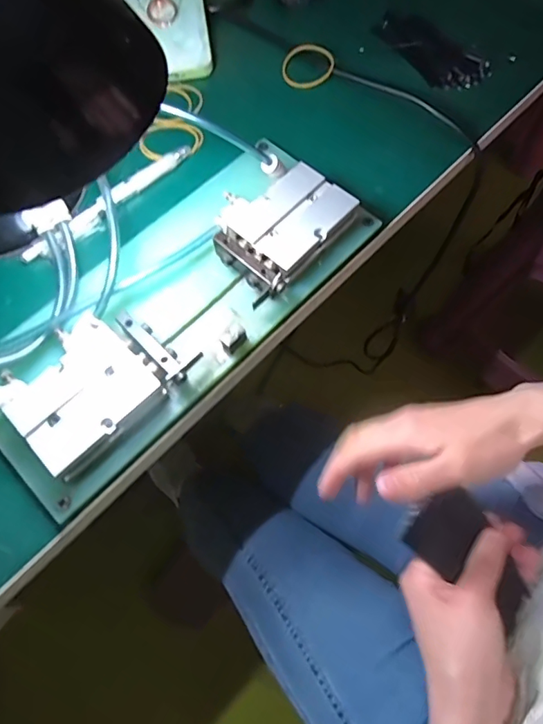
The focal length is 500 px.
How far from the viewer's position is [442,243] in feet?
3.376

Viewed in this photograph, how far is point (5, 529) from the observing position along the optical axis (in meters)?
0.292

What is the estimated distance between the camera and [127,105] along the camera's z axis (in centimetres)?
20.3

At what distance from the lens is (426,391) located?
1.008 m

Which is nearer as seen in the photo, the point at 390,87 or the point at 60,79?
the point at 60,79

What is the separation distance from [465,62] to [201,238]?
28.8 centimetres

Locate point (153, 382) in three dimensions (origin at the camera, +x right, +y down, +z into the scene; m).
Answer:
(-0.068, 0.012, 0.292)

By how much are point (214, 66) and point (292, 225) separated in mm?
204

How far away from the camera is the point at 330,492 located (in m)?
0.336

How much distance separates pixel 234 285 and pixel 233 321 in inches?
1.07

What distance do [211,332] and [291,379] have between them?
73.9cm

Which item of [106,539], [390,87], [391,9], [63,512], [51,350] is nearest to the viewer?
[63,512]

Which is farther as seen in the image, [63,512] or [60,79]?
[63,512]

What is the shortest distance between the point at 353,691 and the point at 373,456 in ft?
0.823

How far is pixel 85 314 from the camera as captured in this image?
311 mm

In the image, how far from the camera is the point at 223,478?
1.744 feet

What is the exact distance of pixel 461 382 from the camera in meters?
0.984

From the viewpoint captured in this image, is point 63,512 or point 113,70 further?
point 63,512

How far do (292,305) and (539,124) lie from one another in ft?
3.980

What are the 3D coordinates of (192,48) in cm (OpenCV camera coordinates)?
(-6.8, -27.0, 41.5)

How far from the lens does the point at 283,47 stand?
43.4cm

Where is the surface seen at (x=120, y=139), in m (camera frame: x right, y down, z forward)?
(-0.064, -0.095, 0.208)

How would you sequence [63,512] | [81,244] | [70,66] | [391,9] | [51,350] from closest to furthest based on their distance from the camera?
[70,66], [63,512], [51,350], [81,244], [391,9]
